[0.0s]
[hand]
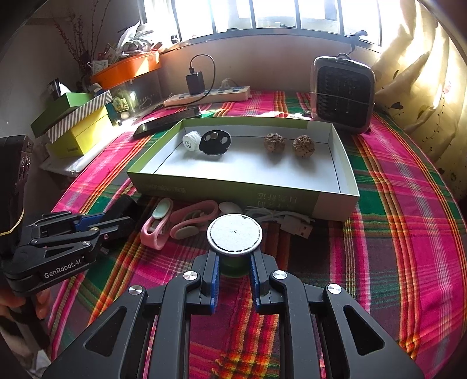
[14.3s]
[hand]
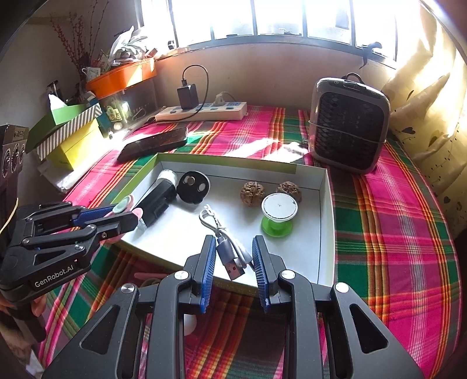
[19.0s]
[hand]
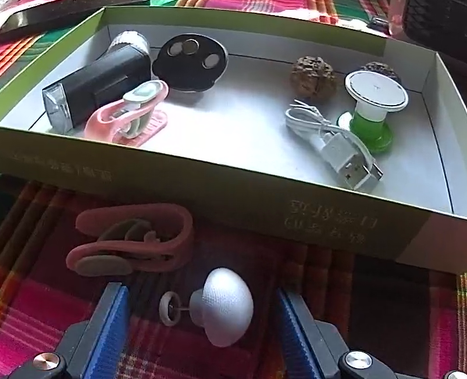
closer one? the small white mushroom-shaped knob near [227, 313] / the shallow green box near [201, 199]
The nearer one is the small white mushroom-shaped knob.
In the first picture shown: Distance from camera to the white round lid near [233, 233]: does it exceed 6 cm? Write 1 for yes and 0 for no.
1
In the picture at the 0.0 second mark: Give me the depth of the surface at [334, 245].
13.3 cm or so.
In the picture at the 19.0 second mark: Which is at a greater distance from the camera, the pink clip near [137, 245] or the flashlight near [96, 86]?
Farther: the flashlight
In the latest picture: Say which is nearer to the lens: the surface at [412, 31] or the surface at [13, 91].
That would be the surface at [13, 91].
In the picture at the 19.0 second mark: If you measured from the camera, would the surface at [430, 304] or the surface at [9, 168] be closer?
Pretty sure it's the surface at [430, 304].
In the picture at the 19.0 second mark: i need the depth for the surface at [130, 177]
13.8 cm or so.
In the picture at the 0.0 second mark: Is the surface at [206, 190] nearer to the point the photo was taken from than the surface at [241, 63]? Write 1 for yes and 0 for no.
1
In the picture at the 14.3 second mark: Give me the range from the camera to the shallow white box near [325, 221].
It's about 16.1 cm away.
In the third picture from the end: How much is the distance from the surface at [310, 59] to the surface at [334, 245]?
The distance is about 54.4 cm.
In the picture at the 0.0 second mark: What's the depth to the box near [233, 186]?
About 15.1 cm.
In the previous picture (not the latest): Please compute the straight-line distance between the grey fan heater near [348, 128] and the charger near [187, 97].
Approximately 38.7 cm.
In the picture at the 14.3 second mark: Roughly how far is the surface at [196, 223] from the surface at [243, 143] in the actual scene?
About 17.7 cm, straight-line.
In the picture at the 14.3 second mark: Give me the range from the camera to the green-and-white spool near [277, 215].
15.6 cm, roughly.
